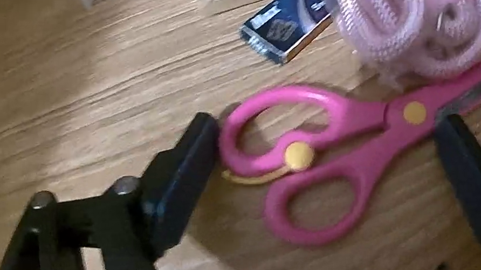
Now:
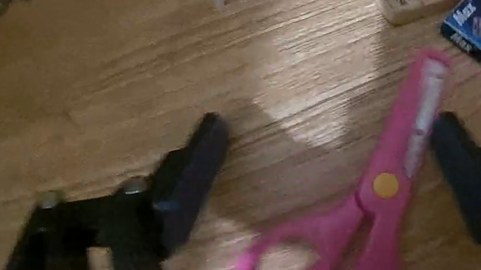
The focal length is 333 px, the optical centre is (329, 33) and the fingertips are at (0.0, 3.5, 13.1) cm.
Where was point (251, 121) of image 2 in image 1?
[80, 93]
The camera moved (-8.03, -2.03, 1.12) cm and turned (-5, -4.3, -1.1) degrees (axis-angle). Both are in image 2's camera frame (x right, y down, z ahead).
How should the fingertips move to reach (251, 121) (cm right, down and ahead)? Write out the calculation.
Same point in image 1: (80, 93)
Lens distortion: too large to triangulate
Depth ≈ 12.8 cm
Right of the camera ≈ -3.1 cm
Down from the camera ≈ 3.5 cm
From the fingertips = (right, down, depth) - fingertips = (-3.1, 3.5, 12.8) - (0.0, 3.5, 13.1) = (-3.1, 0.0, -0.3) cm
Is that point where the fingertips would close? maybe
